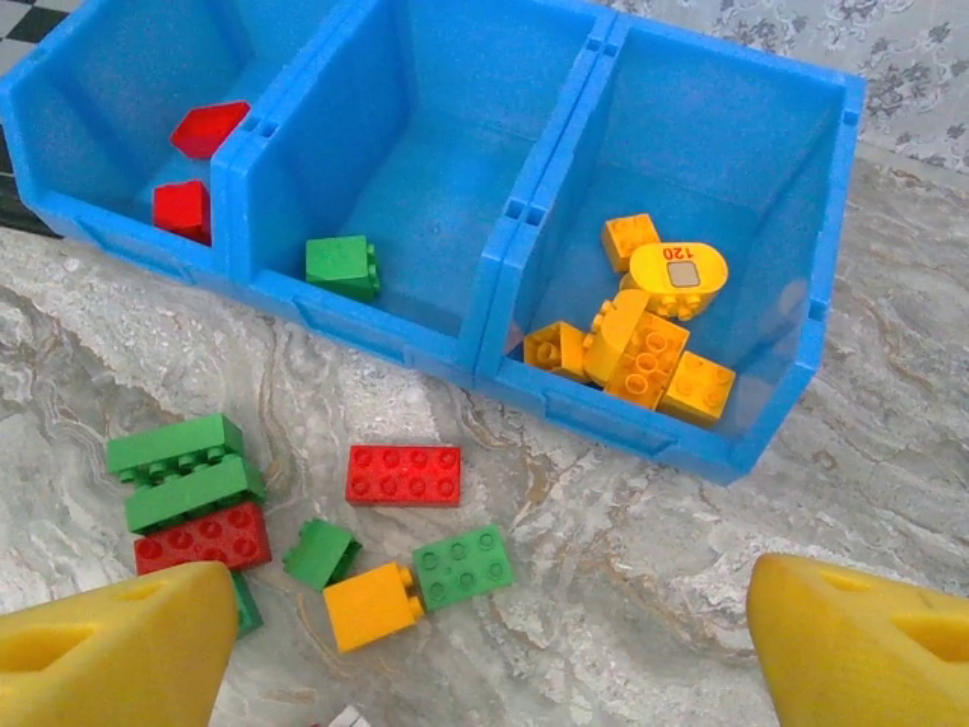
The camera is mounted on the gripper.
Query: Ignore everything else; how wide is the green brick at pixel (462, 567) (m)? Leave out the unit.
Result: 0.031
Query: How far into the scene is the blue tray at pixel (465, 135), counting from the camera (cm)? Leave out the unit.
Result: 46.2
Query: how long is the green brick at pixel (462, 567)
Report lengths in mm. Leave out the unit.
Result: 48
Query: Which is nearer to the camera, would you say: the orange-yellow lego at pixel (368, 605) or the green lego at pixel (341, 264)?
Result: orange-yellow lego
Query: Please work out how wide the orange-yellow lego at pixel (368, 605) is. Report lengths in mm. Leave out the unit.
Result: 38
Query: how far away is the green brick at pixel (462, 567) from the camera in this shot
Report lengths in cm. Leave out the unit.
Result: 31.3
